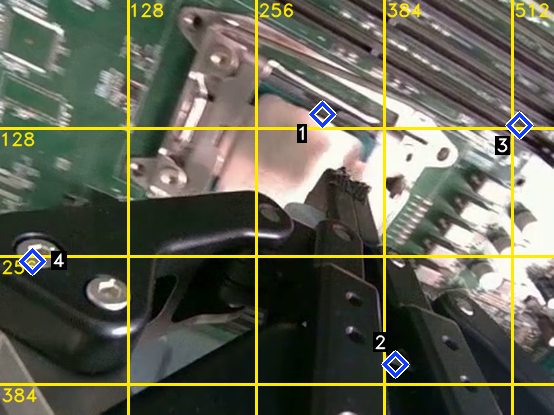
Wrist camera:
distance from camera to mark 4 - 7.1 centimeters
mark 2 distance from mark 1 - 9.5 centimeters
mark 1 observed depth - 16.2 centimeters
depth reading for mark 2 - 9.0 centimeters
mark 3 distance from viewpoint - 16.0 centimeters
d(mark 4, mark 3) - 15.1 centimeters
